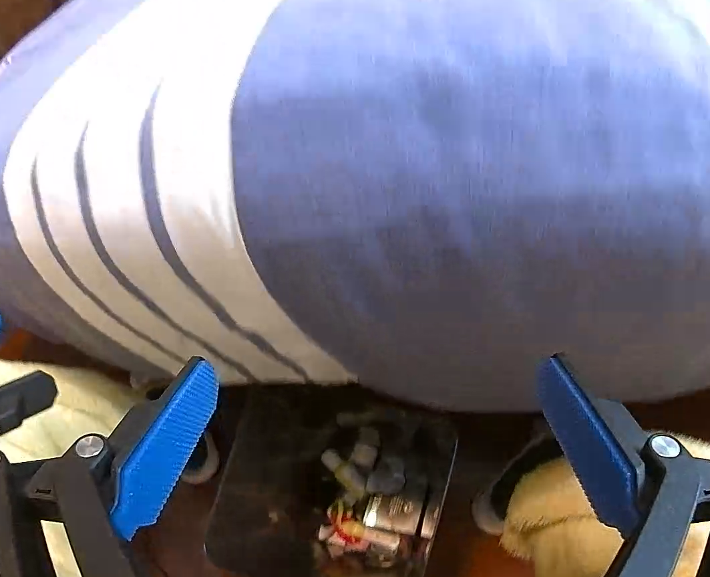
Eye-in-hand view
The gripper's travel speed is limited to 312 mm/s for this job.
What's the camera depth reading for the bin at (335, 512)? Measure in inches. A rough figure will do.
Approx. 19 inches.
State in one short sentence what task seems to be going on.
The gripper seems to be handling or approaching a large pillow-like object.
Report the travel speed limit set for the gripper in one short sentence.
The travel speed limit is 312 mm/s.
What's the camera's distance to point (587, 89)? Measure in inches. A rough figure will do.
Approx. 5 inches.
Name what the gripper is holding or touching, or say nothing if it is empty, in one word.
Nothing.
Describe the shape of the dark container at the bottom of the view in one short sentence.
It is roughly rectangular with rounded corners.
